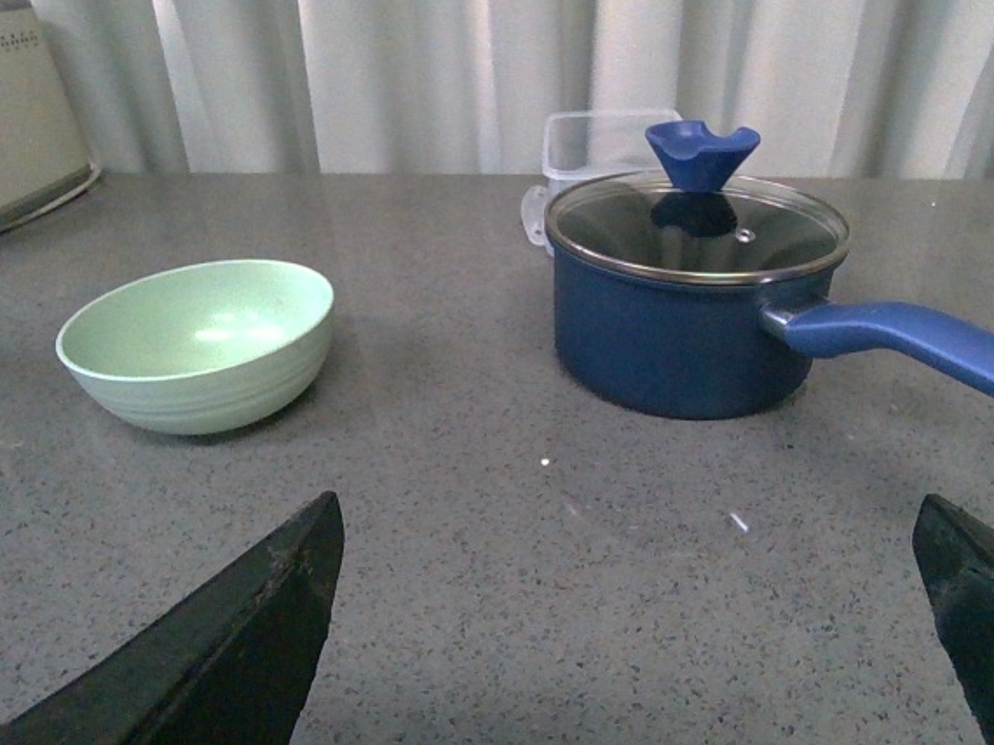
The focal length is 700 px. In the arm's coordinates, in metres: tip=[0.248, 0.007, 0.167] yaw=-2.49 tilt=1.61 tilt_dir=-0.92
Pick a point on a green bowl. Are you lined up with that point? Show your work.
Green bowl: at (203, 348)
Spot straight below the gripper: below the image
Gap right in the image ≈ -0.228 m
Gap up in the image ≈ 0.295 m
Image right, in the arm's axes = (cos(yaw), sin(yaw)) = (cos(-2.49), sin(-2.49)) = (-0.795, -0.606)
Image up, in the arm's axes = (-sin(yaw), cos(yaw)) = (0.606, -0.795)
Move = gap right × image right + gap up × image up = -0.228 × (-0.795, -0.606) + 0.295 × (0.606, -0.795) = (0.360, -0.096) m
Target = tip + move = (0.248, 0.007) + (0.360, -0.096) = (0.608, -0.089) m
Length of the move = √(0.360² + (-0.096)²) = 0.373 m
Lined up (within 0.02 m)? 0.373 ≥ 0.02, so no
